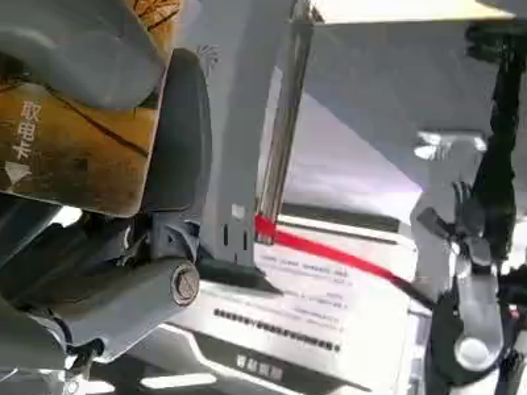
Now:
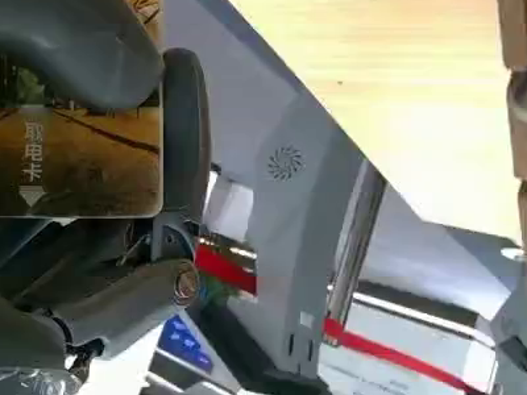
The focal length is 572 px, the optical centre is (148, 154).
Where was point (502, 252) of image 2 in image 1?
[415, 152]
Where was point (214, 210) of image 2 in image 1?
hidden
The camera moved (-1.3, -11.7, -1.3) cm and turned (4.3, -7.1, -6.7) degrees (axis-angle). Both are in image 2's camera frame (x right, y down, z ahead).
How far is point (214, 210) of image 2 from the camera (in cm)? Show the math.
Match in image 1: hidden, so can't triangulate
Depth by eye: about 439.3 cm
